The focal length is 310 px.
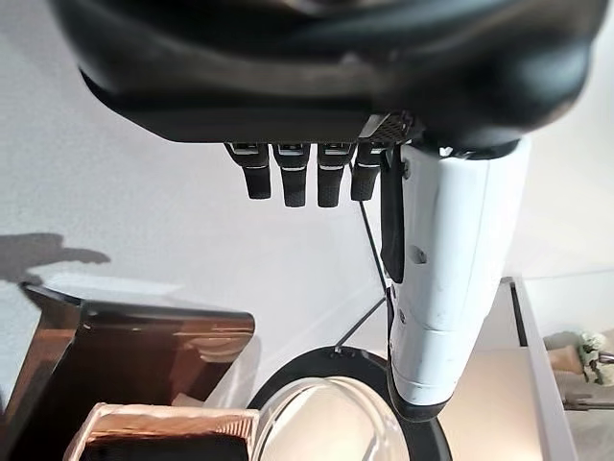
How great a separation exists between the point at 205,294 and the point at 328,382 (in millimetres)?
512

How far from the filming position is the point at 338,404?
48.8cm

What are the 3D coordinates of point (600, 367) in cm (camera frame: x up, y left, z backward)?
(-62.3, -125.4, -133.1)

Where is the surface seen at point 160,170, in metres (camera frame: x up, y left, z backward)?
(0.154, 0.432, -0.860)

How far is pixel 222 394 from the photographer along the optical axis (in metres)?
0.864

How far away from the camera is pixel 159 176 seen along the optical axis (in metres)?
0.856

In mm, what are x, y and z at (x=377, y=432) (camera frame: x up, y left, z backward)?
(-313, -94, -463)

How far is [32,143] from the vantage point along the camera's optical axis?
64.5 centimetres

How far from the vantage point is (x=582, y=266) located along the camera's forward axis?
123.7cm

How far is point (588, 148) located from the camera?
1.088 m

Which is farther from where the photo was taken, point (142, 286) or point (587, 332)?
point (587, 332)

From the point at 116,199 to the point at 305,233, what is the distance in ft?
2.427

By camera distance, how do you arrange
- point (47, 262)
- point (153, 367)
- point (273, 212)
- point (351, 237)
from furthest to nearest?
point (351, 237), point (273, 212), point (47, 262), point (153, 367)

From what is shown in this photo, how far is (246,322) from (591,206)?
1343mm

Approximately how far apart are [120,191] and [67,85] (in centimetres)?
26.7

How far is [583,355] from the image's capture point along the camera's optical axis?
1398 mm

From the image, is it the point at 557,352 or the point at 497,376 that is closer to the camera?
the point at 497,376

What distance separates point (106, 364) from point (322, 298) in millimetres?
1001

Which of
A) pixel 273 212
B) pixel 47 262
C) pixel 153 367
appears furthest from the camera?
pixel 273 212

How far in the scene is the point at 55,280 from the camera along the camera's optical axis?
24.92 inches

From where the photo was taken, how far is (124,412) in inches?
12.66

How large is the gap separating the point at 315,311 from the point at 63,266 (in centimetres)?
86.8

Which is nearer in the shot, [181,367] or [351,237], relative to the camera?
[181,367]
